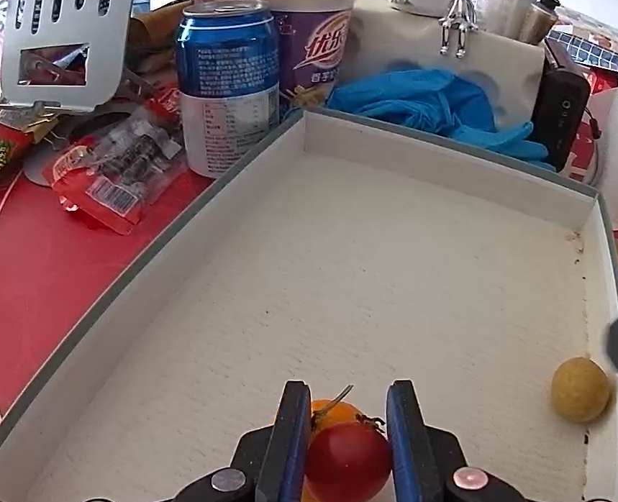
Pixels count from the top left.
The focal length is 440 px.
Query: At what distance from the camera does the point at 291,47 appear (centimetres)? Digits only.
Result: 26.8
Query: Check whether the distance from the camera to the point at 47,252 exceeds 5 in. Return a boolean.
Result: True
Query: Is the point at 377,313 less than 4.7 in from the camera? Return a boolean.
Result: False
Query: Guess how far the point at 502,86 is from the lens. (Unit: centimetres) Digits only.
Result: 28.9
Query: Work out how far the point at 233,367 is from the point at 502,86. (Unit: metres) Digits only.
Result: 0.268
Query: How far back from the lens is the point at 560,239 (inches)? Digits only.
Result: 9.6
